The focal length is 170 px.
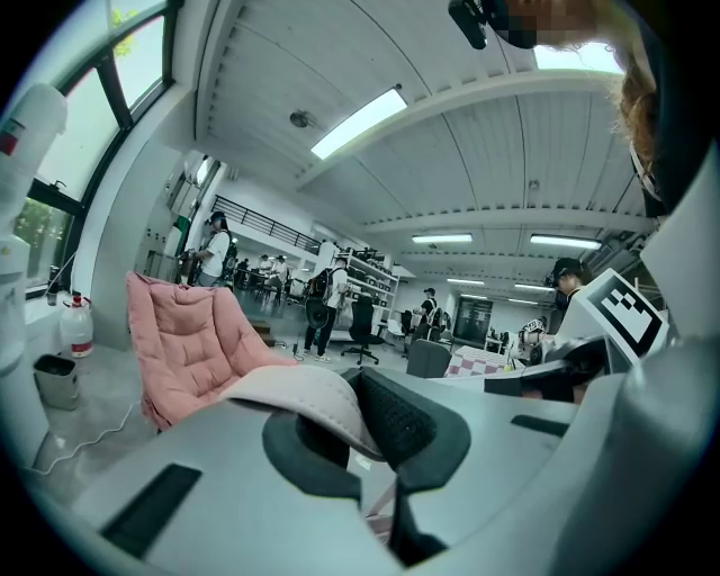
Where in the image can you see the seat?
(186, 336)

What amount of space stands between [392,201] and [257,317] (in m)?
3.399

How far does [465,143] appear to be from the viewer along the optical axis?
54.47 inches

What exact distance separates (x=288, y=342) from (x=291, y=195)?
2.692 meters

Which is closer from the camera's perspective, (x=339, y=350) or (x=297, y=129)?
(x=297, y=129)

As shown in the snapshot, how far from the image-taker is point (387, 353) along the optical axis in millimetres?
3650

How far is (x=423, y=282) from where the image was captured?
4.894 m

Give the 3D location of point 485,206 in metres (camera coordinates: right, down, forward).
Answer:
(2.054, -1.269, 2.260)

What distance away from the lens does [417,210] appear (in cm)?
301.7

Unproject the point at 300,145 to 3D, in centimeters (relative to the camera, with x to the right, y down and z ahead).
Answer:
(-82.5, -199.1, 198.3)

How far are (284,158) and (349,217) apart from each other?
194.3cm

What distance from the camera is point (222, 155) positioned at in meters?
1.929

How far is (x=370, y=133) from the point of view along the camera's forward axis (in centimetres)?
145.2

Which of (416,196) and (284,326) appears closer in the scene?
(416,196)

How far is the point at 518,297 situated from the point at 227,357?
653.2cm

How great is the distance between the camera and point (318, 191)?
311.8 cm

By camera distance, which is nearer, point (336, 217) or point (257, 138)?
point (257, 138)

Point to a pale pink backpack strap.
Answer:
(303, 394)

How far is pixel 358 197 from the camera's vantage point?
3.058 metres
